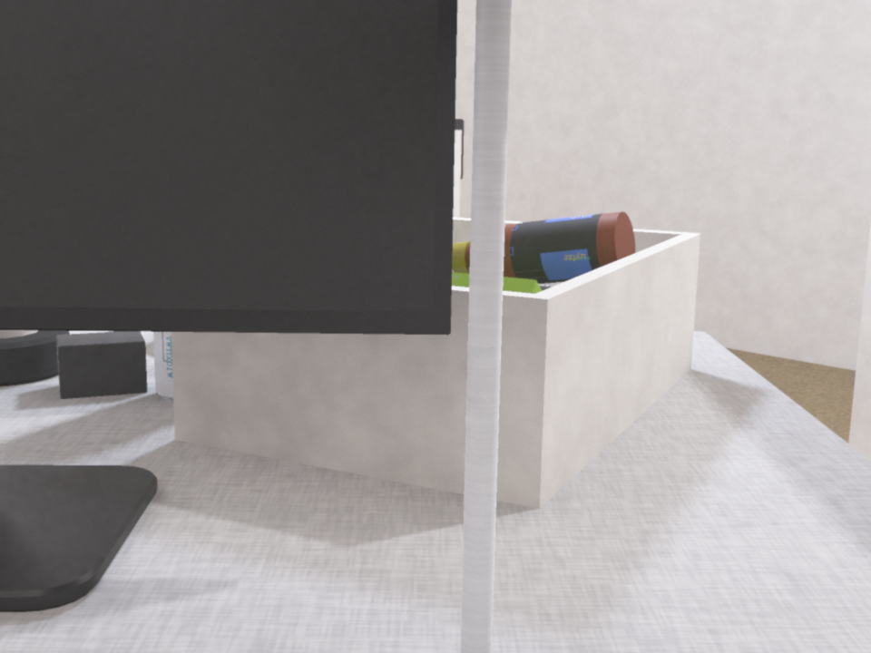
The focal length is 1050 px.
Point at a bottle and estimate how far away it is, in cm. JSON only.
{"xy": [559, 247], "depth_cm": 82.4}
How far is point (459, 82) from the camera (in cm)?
474.4
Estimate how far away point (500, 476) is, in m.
0.597
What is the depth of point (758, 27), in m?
3.761
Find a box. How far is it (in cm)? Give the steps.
Location: (102, 364)
Edges: (58, 366), (145, 362)
Span in the image = sqrt((145 - 58)**2 + (366 - 362)**2) = 87 px
Actual span ~ 6.4 cm
Depth = focal length * actual span / span in the image = 1050 * 6.4 / 87 = 77.2 cm
